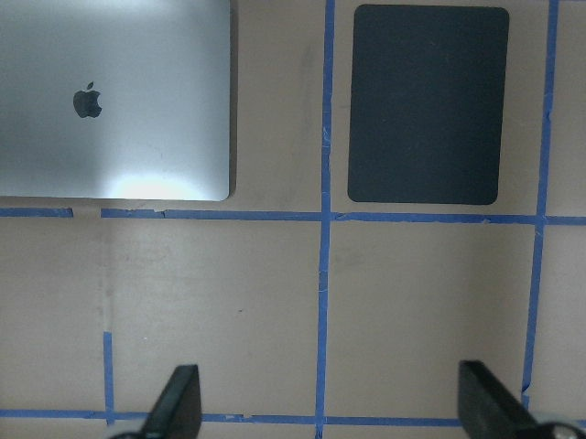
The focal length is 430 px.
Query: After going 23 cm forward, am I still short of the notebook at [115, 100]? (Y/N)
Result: Y
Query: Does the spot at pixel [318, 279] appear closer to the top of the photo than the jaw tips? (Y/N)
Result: Y
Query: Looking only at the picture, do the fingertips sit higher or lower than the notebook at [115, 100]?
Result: lower
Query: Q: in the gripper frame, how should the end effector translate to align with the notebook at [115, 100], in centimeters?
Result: left: 20.4; up: 15.2
